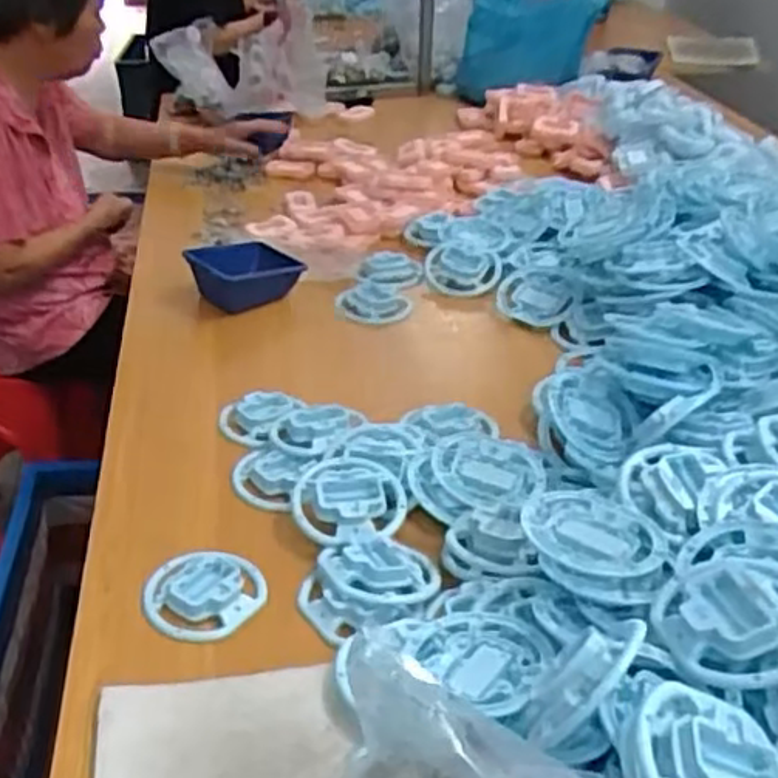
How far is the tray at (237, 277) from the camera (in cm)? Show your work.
Edge pixels: (195, 285), (305, 266)
Actual span: about 15.4 cm
Span in the image = sqrt((305 - 195)^2 + (285 - 266)^2) = 112 px
Focal length: about 940 px
Depth = focal length * actual span / span in the image = 940 * 15.4 / 112 = 129.2 cm
